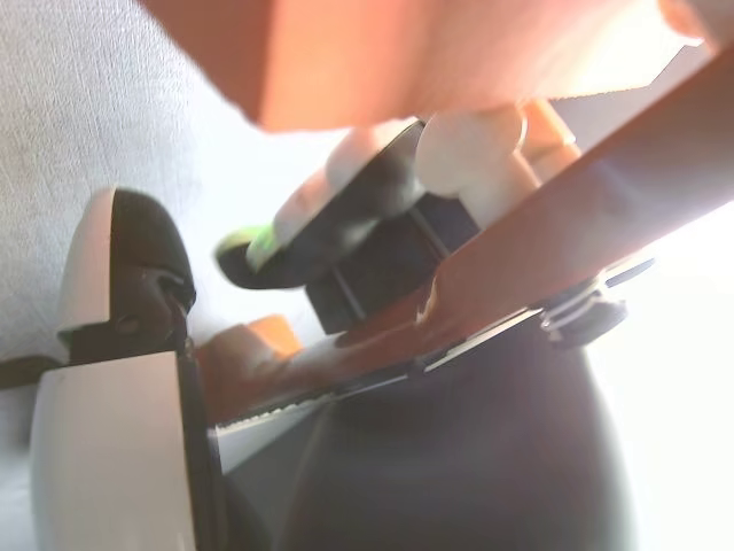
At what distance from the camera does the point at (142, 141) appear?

4.8 inches

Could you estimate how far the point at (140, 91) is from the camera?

4.3 inches

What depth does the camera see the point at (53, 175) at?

4.4 inches

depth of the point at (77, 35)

3.6 inches

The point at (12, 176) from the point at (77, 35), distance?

1.8 inches

